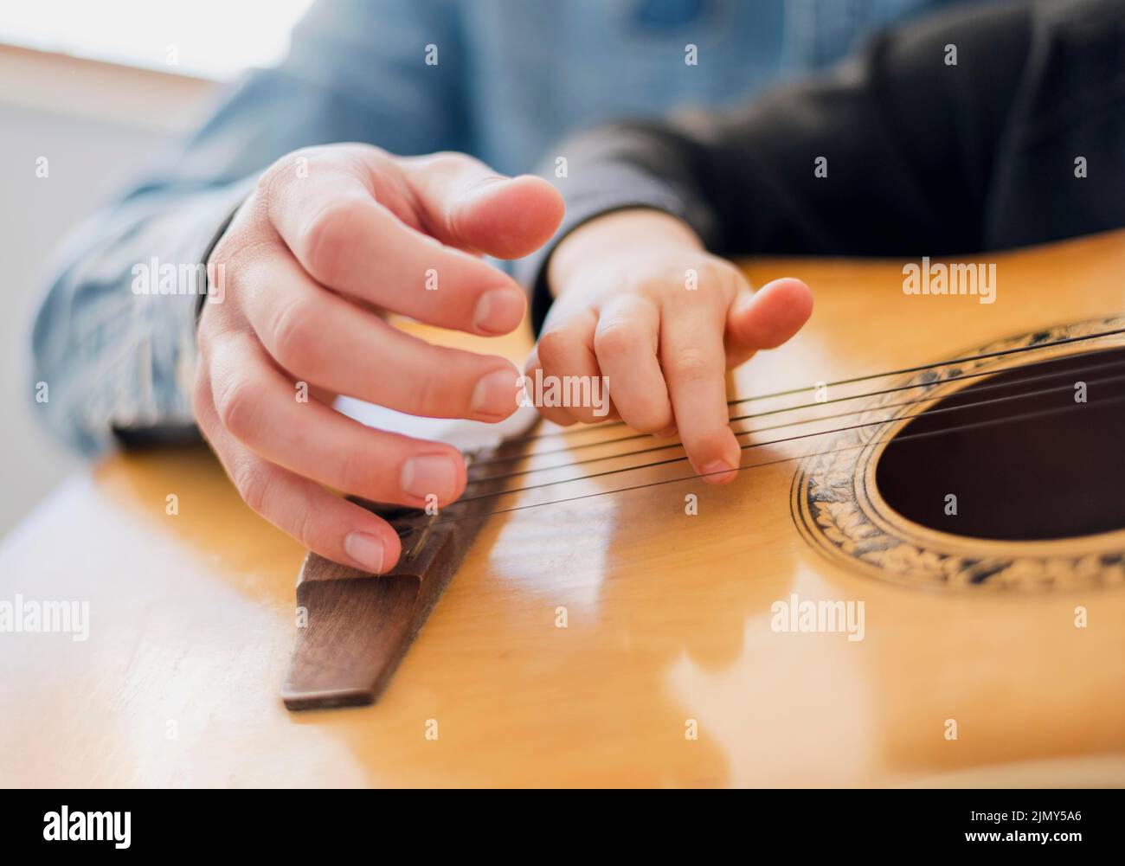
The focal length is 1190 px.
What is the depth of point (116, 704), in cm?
39.1
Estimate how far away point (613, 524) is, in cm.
43.1
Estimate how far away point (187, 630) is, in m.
0.423
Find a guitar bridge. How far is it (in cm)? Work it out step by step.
Position in the image: (371, 608)
Opposite edges: (288, 708), (471, 456)
Size in the image = √((471 − 288)² + (708 − 456)²) = 311 px
Actual size ≈ 10.5 cm
Distance = focal length × actual size ÷ size in the image = 1190 × 10.5 ÷ 311 = 40.2 cm
